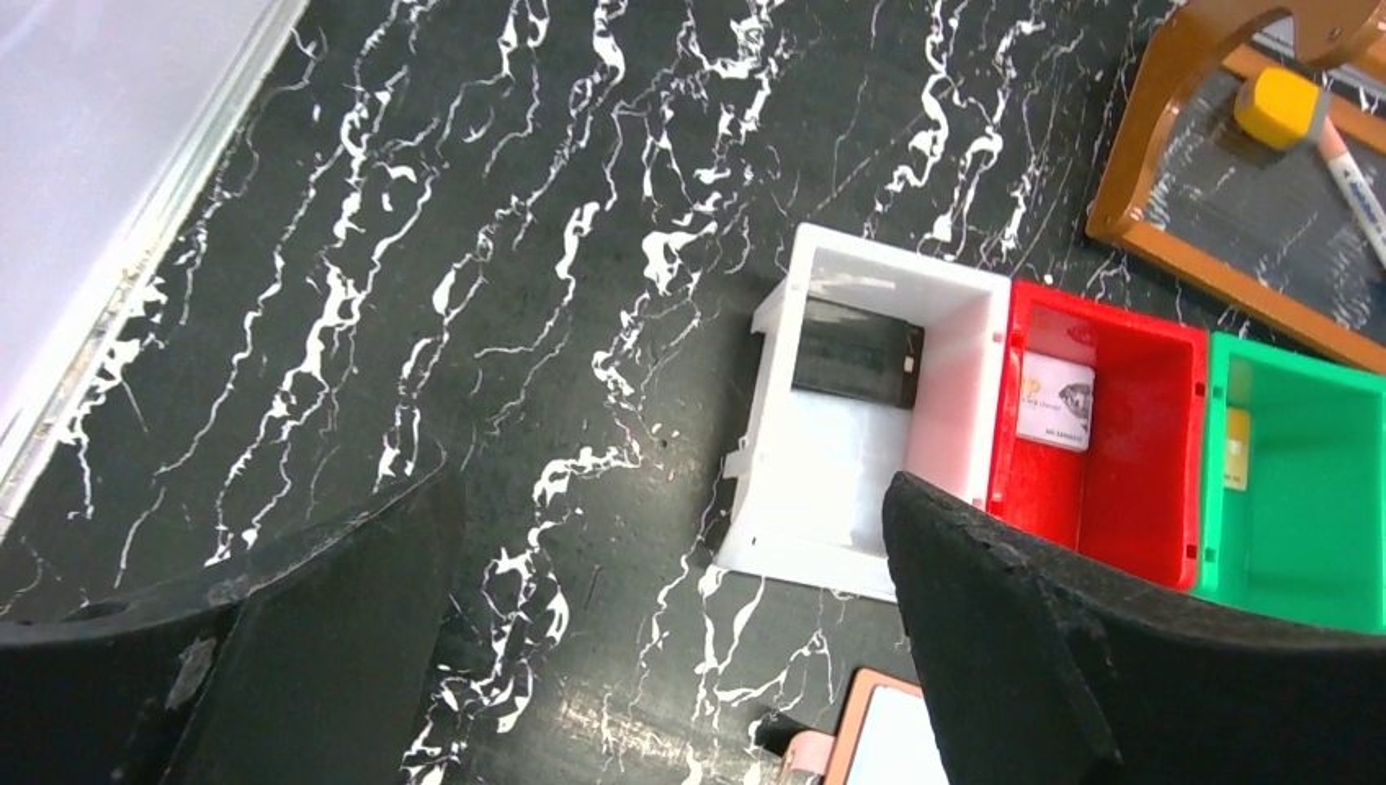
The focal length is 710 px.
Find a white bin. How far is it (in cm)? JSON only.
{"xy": [816, 462], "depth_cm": 42.2}
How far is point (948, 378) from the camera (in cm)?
40.0
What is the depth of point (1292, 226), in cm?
50.3
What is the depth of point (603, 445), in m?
0.408
